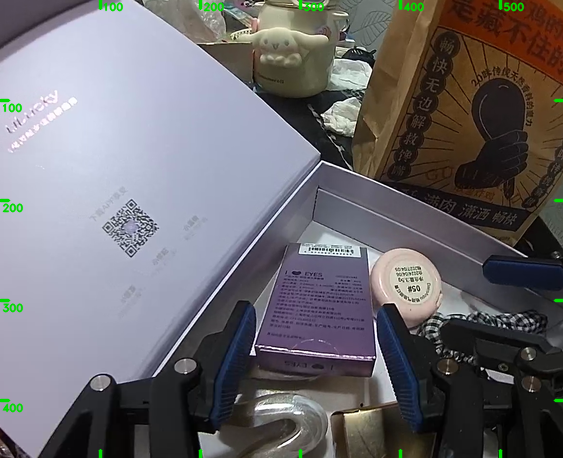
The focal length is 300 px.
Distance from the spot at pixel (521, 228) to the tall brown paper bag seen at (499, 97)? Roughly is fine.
5 inches
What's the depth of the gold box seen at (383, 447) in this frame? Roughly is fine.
4 inches
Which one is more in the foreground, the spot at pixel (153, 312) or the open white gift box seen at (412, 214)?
the spot at pixel (153, 312)
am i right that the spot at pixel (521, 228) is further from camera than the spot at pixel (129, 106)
yes
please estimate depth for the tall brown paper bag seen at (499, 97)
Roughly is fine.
5 inches
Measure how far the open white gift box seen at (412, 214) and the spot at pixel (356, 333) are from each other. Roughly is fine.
4 inches
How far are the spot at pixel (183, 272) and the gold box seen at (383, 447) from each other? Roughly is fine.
4 inches
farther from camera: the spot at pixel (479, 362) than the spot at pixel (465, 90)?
no
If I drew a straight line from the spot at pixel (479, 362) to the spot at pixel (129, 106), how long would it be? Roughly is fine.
8 inches
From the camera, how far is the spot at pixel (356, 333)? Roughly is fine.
5 inches
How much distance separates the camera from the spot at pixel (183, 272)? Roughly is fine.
5 inches
